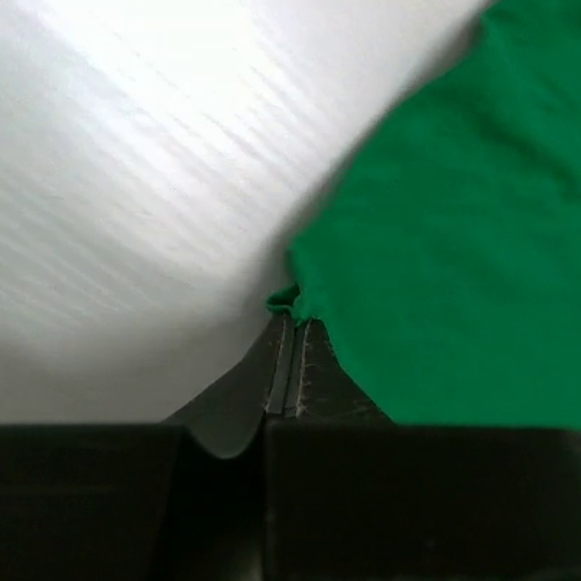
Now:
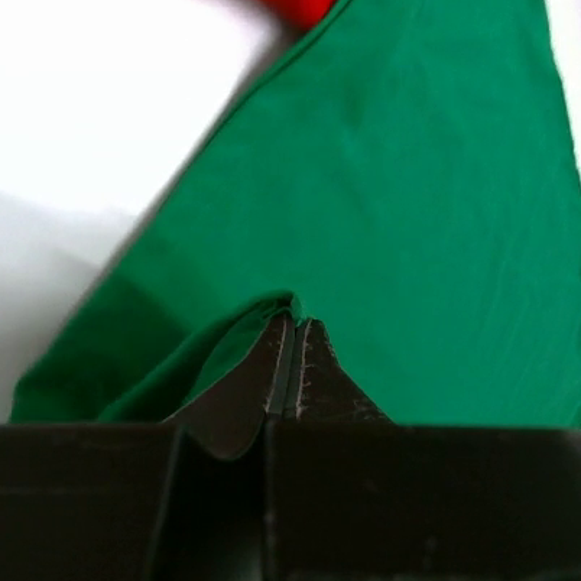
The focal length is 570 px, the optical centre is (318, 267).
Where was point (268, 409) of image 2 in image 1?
on the gripper
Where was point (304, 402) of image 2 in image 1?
on the gripper
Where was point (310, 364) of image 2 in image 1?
on the gripper
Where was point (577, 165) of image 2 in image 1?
out of view
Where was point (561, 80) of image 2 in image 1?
out of view
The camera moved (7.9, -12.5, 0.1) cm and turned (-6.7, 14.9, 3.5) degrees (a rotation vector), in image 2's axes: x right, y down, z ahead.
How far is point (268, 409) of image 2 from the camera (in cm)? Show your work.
Same point in image 1: it moves with the camera, so can't triangulate
Estimated depth: about 8.5 cm
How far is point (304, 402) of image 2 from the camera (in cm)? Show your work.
Same point in image 1: it moves with the camera, so can't triangulate
Estimated depth: about 8.8 cm
